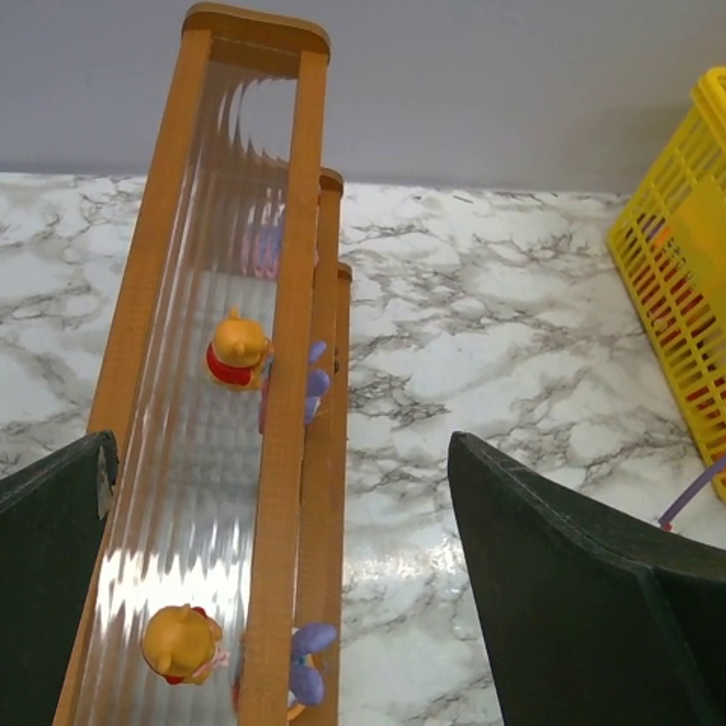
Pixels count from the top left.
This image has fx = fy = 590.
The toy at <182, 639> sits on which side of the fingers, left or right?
left

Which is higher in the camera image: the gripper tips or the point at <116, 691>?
the gripper tips

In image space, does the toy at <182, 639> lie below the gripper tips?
yes

